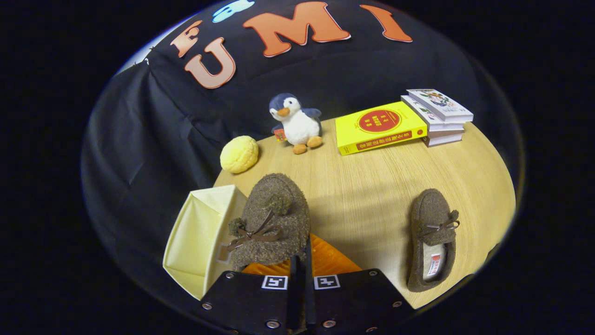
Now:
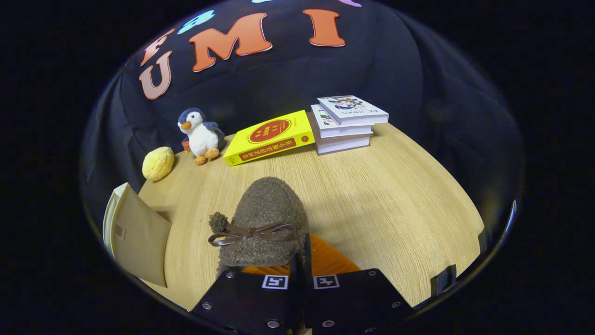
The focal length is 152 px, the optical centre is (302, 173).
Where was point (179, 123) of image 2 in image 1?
[274, 110]
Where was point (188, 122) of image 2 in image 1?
[286, 108]
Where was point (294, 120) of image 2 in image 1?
[401, 112]
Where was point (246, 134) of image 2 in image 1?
[351, 122]
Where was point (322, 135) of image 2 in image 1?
[430, 129]
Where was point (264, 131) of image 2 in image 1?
[373, 121]
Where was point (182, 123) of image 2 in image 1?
[278, 110]
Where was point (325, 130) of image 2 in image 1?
[433, 124]
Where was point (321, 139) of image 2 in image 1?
[429, 132]
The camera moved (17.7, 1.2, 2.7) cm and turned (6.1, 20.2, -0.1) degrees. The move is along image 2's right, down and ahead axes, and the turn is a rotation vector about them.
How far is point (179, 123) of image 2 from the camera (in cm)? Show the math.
Same point in image 1: (274, 110)
Lens distortion: too large to triangulate
Depth: about 36.4 cm
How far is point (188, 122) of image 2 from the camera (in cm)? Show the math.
Same point in image 1: (286, 108)
Lens distortion: too large to triangulate
Depth: about 36.9 cm
